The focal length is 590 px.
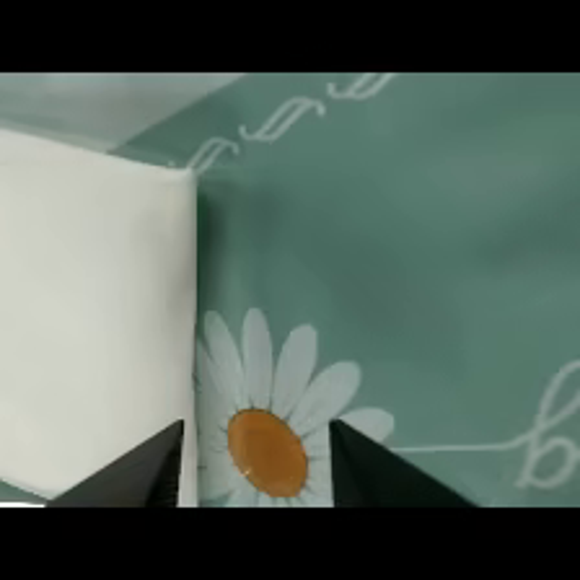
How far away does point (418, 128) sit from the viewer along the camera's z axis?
0.573ft

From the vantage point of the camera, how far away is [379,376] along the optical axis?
201mm

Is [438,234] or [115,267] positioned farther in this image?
[115,267]

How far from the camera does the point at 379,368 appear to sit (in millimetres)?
200

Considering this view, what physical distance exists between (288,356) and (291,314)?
16 mm

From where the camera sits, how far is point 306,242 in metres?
0.20

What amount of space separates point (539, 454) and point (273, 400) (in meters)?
0.10

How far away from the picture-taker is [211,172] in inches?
8.63

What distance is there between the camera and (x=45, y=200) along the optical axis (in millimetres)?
255

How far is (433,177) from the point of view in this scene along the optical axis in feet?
0.58

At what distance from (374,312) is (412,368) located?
22 millimetres

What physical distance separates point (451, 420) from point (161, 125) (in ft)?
0.49

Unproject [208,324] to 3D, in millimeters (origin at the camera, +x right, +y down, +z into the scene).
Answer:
(-18, 1, 242)

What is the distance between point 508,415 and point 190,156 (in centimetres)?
14.2

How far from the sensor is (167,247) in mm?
232

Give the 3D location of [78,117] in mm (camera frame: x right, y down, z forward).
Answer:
(-72, -85, 248)

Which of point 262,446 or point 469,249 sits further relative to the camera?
point 262,446

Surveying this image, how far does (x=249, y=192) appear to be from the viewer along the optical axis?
213 millimetres

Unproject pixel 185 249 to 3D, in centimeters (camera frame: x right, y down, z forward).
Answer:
(-2.6, -2.8, 23.1)

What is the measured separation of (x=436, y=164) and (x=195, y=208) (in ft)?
0.30

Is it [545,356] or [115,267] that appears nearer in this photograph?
[545,356]
